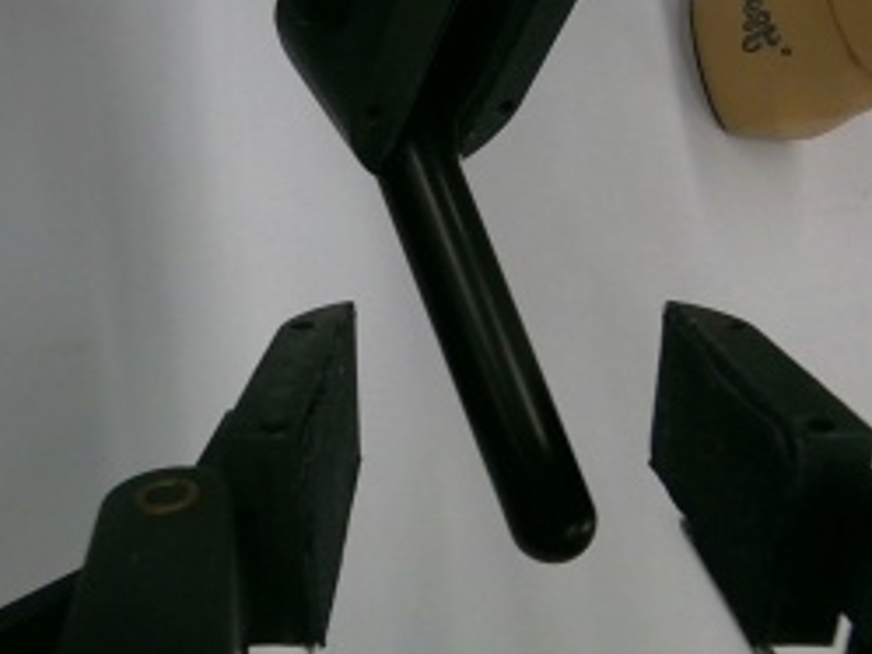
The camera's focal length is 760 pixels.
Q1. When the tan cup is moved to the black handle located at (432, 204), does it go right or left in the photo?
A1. left

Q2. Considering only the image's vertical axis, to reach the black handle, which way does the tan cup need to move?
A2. down

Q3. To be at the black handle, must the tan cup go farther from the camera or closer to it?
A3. closer

